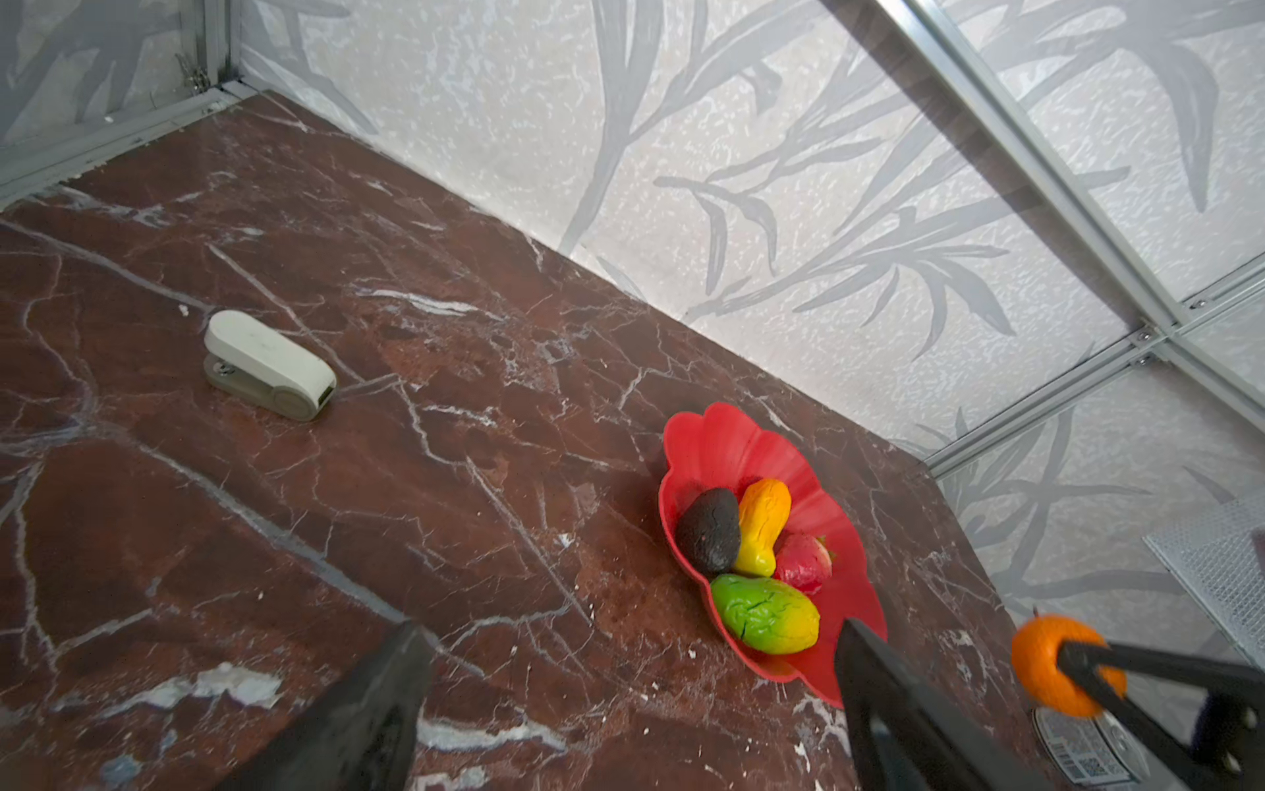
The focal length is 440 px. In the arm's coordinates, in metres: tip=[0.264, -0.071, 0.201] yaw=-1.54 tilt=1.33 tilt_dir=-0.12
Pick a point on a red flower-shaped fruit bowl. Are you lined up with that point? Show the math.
Red flower-shaped fruit bowl: at (725, 439)
Spot straight below the gripper: below the image
Error right in the image ≈ 0.222 m
Error up in the image ≈ 0.275 m
Image right, in the arm's axes = (cos(yaw), sin(yaw)) = (cos(-1.54), sin(-1.54)) = (0.031, -1.000)
Image up, in the arm's axes = (-sin(yaw), cos(yaw)) = (1.000, 0.031)
Move = error right * image right + error up * image up = 0.222 * (0.031, -1.000) + 0.275 * (1.000, 0.031) = (0.282, -0.213) m
Target = tip + move = (0.264, -0.071) + (0.282, -0.213) = (0.546, -0.284) m
Distance to move = sqrt(0.282^2 + (-0.213)^2) = 0.353 m
Lined up (within 0.02 m)? 0.353 >= 0.02, so no
